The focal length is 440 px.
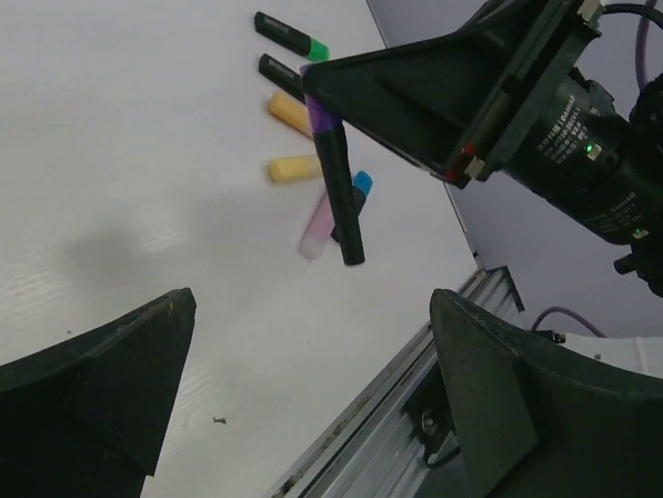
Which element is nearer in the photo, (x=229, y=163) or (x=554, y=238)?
(x=229, y=163)

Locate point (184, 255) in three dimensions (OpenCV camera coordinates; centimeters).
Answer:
(-11.6, 0.5, 34.4)

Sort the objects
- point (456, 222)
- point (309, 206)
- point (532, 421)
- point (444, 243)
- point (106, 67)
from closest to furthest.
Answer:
point (532, 421) → point (106, 67) → point (309, 206) → point (444, 243) → point (456, 222)

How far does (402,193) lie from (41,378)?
572 mm

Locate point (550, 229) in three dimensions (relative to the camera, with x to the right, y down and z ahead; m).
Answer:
(0.362, -0.032, 0.718)

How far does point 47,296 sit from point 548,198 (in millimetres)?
303

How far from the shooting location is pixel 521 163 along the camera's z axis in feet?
0.72

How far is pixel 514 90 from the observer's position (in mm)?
194

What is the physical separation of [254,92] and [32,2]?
19.7 cm

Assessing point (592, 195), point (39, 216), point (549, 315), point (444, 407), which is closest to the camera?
point (592, 195)

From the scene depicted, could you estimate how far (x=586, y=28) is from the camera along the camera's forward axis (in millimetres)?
184

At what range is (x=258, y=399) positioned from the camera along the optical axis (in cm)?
35.7

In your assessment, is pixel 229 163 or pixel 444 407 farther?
pixel 444 407

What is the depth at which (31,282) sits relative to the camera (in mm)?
263

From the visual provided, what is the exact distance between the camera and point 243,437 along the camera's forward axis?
1.110ft

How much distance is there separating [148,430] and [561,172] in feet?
0.70

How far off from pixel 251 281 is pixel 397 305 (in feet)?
0.71

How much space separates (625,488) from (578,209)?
20.8cm

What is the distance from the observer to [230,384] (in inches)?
13.47

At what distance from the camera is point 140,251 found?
0.32 metres

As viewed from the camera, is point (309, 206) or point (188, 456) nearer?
point (188, 456)

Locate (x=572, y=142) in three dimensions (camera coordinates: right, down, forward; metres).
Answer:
(0.117, -0.051, 0.210)

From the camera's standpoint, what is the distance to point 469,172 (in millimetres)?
203
